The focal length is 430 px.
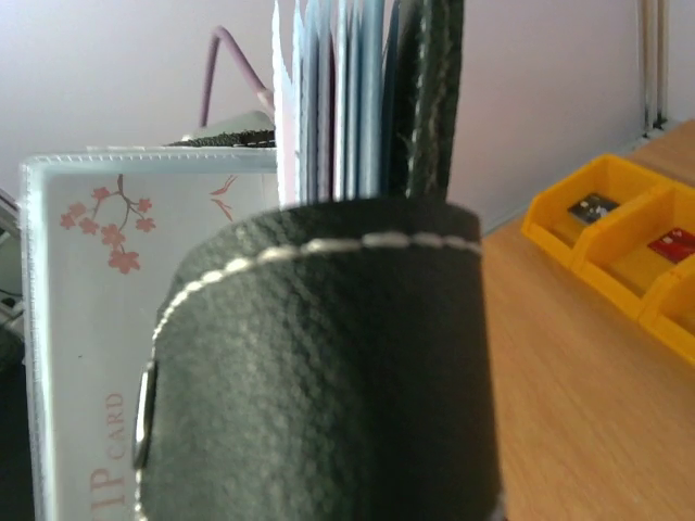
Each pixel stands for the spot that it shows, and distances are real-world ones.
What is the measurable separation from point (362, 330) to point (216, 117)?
0.637 m

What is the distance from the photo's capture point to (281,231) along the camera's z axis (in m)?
0.059

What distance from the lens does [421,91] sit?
2.75 inches

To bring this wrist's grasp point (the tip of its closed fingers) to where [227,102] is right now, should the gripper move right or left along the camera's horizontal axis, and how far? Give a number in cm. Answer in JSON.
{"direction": "left", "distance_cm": 17.0}

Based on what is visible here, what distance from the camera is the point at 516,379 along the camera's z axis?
0.592 meters

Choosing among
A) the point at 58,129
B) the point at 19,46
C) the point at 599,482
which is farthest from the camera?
the point at 58,129

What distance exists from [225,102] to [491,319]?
20.50 inches

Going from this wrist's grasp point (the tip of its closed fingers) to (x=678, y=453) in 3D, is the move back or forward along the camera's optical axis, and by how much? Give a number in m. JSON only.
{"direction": "forward", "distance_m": 0.363}

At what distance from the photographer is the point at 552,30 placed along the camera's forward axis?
2.221ft

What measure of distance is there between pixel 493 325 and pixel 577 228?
8.64 inches

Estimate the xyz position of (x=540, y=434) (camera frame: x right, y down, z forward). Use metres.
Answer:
(0.246, 0.223, 0.532)

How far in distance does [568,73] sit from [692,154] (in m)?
0.245

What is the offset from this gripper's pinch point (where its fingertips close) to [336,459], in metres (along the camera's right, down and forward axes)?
(-0.002, -0.010, -0.045)

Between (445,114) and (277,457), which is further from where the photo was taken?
(445,114)

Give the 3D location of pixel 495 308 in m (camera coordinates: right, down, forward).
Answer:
(0.243, 0.083, 0.685)

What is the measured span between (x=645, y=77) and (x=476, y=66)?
0.346 meters

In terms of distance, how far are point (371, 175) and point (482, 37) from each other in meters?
0.700

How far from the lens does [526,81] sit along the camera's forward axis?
71.8 centimetres

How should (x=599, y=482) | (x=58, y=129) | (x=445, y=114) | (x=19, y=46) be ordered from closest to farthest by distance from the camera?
(x=445, y=114) < (x=599, y=482) < (x=19, y=46) < (x=58, y=129)

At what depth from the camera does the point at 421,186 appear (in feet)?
0.239

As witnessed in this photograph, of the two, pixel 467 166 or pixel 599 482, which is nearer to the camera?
pixel 599 482

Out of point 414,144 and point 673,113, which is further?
point 673,113

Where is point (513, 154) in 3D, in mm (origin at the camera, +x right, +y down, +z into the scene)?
(315, -192, 794)

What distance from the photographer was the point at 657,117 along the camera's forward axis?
810 millimetres

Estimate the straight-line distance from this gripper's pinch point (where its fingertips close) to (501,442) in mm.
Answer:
536

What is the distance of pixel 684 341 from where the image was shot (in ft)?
1.613

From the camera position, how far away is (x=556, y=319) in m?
0.624
